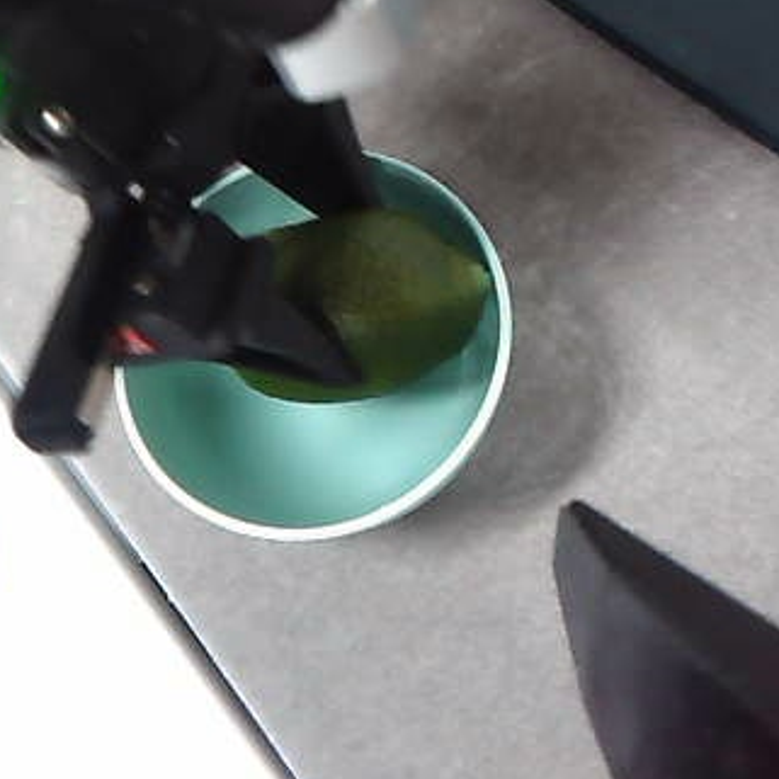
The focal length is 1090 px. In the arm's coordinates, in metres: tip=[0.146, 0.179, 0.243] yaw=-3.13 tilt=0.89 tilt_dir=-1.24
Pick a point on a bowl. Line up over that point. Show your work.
Bowl: at (306, 455)
Where the gripper would land: (543, 713)
Offset right in the picture: about -0.065 m
Offset up in the picture: about 0.077 m
Picture right, in the arm's axes = (cos(yaw), sin(yaw)) = (cos(-3.13), sin(-3.13)) = (-1.000, -0.012)
Picture up, in the arm's axes = (-sin(yaw), cos(yaw)) = (0.012, -1.000)
Move = offset right * picture right + offset up * picture up = -0.065 * (-1.000, -0.012) + 0.077 * (0.012, -1.000) = (0.066, -0.076) m
Target = tip + move = (0.146, 0.179) + (0.066, -0.076) = (0.212, 0.103) m
Distance to move = sqrt(0.066^2 + (-0.076)^2) = 0.101 m
Lined up already (within 0.02 m)? 0.101 >= 0.02, so no
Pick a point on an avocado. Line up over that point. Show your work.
Avocado: at (379, 304)
Where the gripper would land: (543, 713)
Offset right in the picture: about -0.022 m
Offset up in the picture: about 0.094 m
Picture right, in the arm's axes = (cos(yaw), sin(yaw)) = (cos(-3.13), sin(-3.13)) = (-1.000, -0.012)
Picture up, in the arm's axes = (-sin(yaw), cos(yaw)) = (0.012, -1.000)
Move = offset right * picture right + offset up * picture up = -0.022 * (-1.000, -0.012) + 0.094 * (0.012, -1.000) = (0.023, -0.094) m
Target = tip + move = (0.146, 0.179) + (0.023, -0.094) = (0.169, 0.085) m
Distance to move = sqrt(0.023^2 + (-0.094)^2) = 0.097 m
Lined up already (within 0.02 m)? 0.097 >= 0.02, so no
